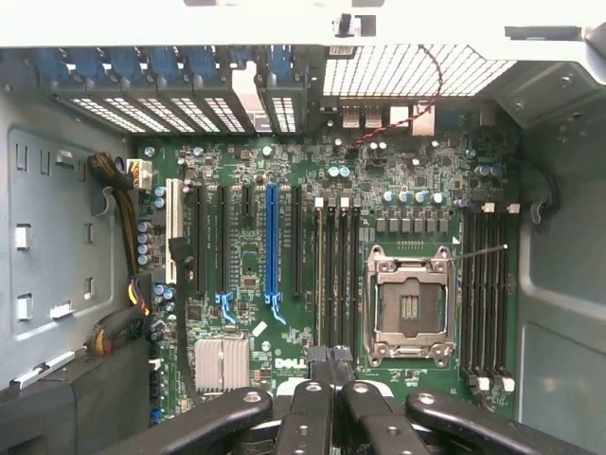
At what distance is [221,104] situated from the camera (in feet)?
0.765

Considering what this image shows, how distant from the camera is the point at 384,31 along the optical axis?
0.539 ft

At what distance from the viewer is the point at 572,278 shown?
0.259 metres

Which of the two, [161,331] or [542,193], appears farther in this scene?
[161,331]

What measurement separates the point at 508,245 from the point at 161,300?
0.976 ft

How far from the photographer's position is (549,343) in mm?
277

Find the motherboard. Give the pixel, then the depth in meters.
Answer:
[247, 179], 0.318 meters

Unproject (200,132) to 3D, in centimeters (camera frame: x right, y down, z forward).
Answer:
(-8.3, -8.2, 30.4)

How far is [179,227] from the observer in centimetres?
31.1

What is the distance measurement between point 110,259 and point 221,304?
0.095 metres

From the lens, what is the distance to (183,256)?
0.301m

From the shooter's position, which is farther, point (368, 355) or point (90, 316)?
point (368, 355)

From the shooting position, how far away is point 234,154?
0.316 meters

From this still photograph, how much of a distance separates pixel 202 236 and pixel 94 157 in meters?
0.101

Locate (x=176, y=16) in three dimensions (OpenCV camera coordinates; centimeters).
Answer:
(-5.6, -9.6, 16.5)

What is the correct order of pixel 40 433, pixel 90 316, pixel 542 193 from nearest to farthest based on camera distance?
pixel 40 433 < pixel 90 316 < pixel 542 193

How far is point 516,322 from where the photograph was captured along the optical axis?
12.45 inches

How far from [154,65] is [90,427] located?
21.1 cm
